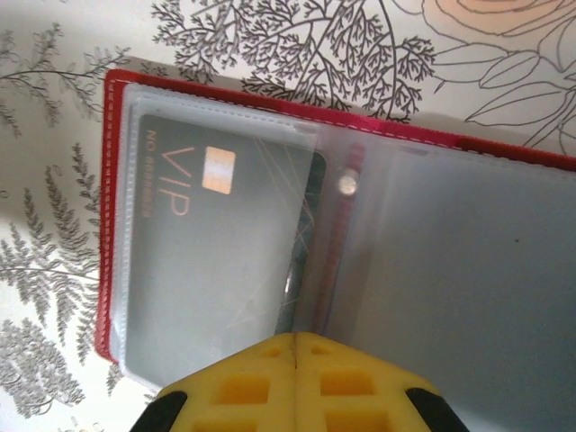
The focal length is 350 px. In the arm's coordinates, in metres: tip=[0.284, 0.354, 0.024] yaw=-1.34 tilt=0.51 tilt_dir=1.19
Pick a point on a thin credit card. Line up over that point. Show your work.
Thin credit card: pixel (227, 202)
Spot straight below the gripper: (305, 336)
Gap right in the picture ≈ -0.022 m
Gap up in the picture ≈ 0.039 m
Picture right, in the arm's axes = (cos(yaw), sin(yaw)) = (cos(-1.34), sin(-1.34)) = (0.229, -0.973)
Picture up, in the arm's axes = (-sin(yaw), cos(yaw)) = (0.973, 0.229)
Move = gap right × picture right + gap up × picture up = -0.022 × (0.229, -0.973) + 0.039 × (0.973, 0.229) = (0.033, 0.030) m
Goal = tip + move = (0.284, 0.354) + (0.033, 0.030) = (0.317, 0.384) m
Length of the move = √(0.033² + 0.030²) = 0.045 m
Already lined up (within 0.02 m)? 0.045 ≥ 0.02, so no
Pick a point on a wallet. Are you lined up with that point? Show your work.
Wallet: pixel (261, 218)
Spot straight below the gripper: (305, 336)
Gap right in the picture ≈ -0.011 m
Gap up in the picture ≈ 0.035 m
Picture right, in the arm's axes = (cos(yaw), sin(yaw)) = (cos(-1.34), sin(-1.34)) = (0.229, -0.973)
Picture up, in the arm's axes = (-sin(yaw), cos(yaw)) = (0.973, 0.229)
Move = gap right × picture right + gap up × picture up = -0.011 × (0.229, -0.973) + 0.035 × (0.973, 0.229) = (0.032, 0.019) m
Goal = tip + move = (0.284, 0.354) + (0.032, 0.019) = (0.316, 0.373) m
Length of the move = √(0.032² + 0.019²) = 0.037 m
Lined up (within 0.02 m)? 0.037 ≥ 0.02, so no
